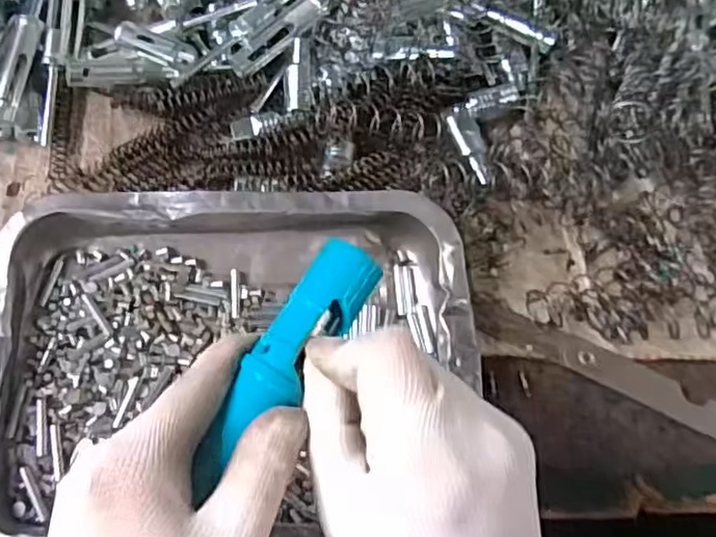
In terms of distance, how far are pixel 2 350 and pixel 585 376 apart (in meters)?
0.313

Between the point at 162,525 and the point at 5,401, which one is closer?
the point at 162,525

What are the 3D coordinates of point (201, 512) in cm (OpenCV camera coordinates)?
(-5.6, 8.4, 23.0)

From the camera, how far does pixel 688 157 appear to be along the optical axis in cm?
43.3

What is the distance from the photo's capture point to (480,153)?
41.5 centimetres

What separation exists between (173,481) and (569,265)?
27.0 centimetres

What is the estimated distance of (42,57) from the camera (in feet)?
1.321

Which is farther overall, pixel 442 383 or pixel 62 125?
pixel 62 125

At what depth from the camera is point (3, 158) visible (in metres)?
0.405

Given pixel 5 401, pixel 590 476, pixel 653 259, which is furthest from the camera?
pixel 653 259

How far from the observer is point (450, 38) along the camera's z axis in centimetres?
44.6

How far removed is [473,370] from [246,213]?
0.472 ft

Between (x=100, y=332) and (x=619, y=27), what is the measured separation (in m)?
0.384

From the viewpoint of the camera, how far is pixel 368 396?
0.233 metres

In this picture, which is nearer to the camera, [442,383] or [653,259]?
[442,383]

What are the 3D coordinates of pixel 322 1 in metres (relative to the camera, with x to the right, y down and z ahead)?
(-0.024, -0.183, 0.426)

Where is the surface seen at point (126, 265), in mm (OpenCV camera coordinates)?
(-135, -1, 363)

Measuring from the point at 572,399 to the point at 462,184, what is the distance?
13.4 centimetres

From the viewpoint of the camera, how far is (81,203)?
1.136 feet

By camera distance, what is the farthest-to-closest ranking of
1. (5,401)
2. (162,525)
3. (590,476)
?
(590,476) → (5,401) → (162,525)

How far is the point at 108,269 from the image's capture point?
361 millimetres

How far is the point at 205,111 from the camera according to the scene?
414 millimetres

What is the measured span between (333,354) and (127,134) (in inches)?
10.02
